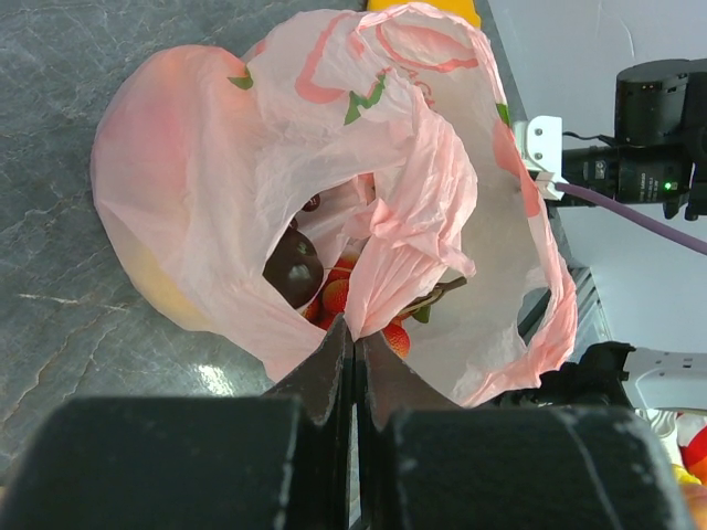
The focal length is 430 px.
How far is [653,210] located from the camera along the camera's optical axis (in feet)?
2.311

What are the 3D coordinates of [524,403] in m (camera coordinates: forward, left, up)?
(0.627, -0.240, -0.199)

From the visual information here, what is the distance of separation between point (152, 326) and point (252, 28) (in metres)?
0.294

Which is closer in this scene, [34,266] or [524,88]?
[34,266]

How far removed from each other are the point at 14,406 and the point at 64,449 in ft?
1.056

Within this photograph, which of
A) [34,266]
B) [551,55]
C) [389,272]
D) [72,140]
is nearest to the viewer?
[389,272]

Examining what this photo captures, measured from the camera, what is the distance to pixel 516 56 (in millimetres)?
746

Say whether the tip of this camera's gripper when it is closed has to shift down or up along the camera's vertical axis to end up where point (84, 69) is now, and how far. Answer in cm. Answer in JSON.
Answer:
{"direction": "up", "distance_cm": 16.6}

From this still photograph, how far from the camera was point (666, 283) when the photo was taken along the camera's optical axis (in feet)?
2.528

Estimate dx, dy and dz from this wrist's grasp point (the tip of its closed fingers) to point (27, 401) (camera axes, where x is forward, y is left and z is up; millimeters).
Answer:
(128, 213, -69)

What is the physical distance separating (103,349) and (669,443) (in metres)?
1.085

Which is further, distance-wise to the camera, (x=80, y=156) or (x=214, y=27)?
(x=214, y=27)

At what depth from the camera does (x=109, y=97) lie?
0.327 m

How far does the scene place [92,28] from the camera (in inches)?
12.76

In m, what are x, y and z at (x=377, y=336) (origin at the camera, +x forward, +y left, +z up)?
(0.121, -0.005, -0.019)

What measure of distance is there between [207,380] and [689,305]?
825 mm

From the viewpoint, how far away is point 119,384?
0.312 meters

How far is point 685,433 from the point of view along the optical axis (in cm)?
92.4

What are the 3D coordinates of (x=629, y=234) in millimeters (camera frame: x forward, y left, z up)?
(769, -483, 58)

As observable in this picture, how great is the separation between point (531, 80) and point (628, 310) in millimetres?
478

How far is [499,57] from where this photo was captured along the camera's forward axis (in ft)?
2.373

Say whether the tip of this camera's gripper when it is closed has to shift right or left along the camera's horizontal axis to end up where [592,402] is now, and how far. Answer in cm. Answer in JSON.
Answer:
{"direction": "right", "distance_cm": 30.3}

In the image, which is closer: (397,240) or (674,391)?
(397,240)

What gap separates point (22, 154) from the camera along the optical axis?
28.9 centimetres

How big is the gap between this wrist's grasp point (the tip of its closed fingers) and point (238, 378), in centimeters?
25.5

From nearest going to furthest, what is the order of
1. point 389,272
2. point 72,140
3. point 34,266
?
point 389,272, point 34,266, point 72,140

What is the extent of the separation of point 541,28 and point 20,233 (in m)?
0.768
